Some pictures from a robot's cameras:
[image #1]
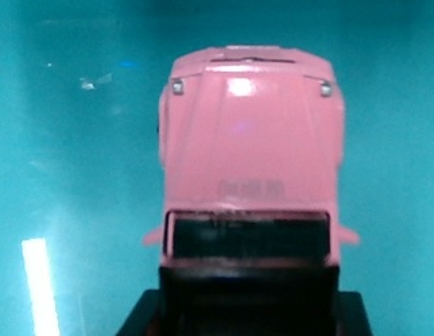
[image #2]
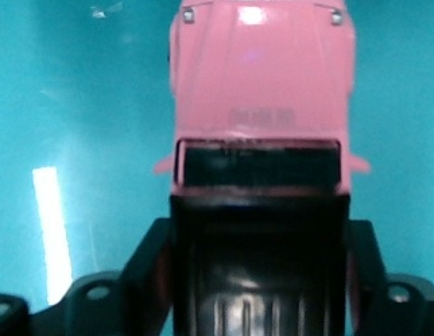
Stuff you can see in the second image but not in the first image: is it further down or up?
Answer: Down
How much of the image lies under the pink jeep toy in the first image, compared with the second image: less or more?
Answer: Less
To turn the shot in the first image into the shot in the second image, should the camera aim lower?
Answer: Yes
